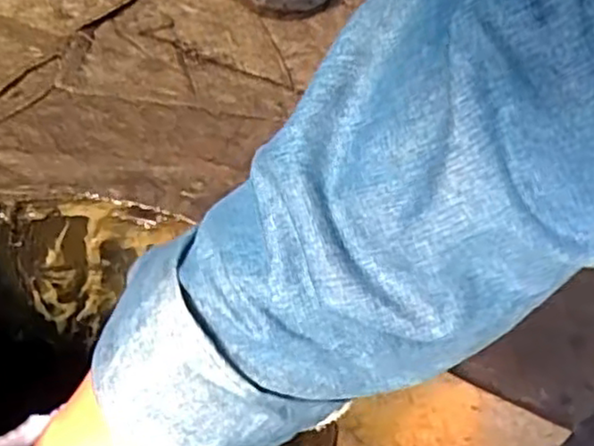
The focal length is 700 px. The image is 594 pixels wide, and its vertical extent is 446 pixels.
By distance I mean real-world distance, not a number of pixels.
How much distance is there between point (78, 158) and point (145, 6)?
1.165 feet

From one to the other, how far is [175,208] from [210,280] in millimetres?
703

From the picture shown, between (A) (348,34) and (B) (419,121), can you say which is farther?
(A) (348,34)

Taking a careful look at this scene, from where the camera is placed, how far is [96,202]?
456 millimetres

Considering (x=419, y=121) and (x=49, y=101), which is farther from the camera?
(x=49, y=101)

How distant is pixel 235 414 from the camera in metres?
0.29

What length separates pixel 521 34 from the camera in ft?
0.57

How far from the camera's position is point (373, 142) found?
22.6 centimetres

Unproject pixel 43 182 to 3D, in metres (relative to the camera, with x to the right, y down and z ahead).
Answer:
(-0.343, -0.054, 0.923)

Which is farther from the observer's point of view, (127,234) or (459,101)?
(127,234)

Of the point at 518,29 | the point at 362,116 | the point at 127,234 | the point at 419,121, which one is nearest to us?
the point at 518,29

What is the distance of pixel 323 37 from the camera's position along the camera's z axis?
1.27 m

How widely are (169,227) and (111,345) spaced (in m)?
0.17

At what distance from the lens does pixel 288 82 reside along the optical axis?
45.52 inches

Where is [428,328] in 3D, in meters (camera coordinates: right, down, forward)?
(0.040, 0.034, 0.224)

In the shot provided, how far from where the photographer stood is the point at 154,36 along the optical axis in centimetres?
115.6

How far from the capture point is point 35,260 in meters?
0.47

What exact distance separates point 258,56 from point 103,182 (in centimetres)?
38.2

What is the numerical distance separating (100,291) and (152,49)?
716 mm

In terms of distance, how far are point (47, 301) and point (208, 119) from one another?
0.61 m

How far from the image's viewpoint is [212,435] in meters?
0.29

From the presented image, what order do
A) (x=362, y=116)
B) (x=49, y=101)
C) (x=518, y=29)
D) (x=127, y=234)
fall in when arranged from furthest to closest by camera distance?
(x=49, y=101) → (x=127, y=234) → (x=362, y=116) → (x=518, y=29)

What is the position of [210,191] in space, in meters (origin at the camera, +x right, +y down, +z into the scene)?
(-0.124, -0.043, 0.975)
